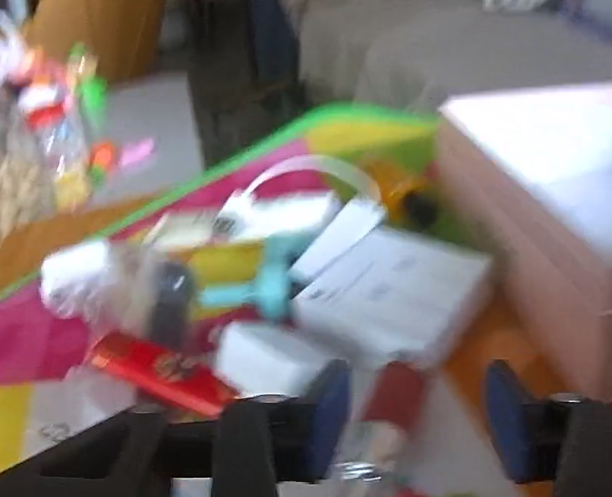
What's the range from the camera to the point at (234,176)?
The depth is 42.8 centimetres.
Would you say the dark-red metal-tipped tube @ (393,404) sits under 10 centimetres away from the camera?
no
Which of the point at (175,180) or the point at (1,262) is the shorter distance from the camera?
Pretty sure it's the point at (1,262).
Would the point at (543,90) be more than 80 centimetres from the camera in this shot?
no
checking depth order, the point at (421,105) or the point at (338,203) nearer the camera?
That would be the point at (338,203).
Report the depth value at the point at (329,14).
It's about 170.1 centimetres away.
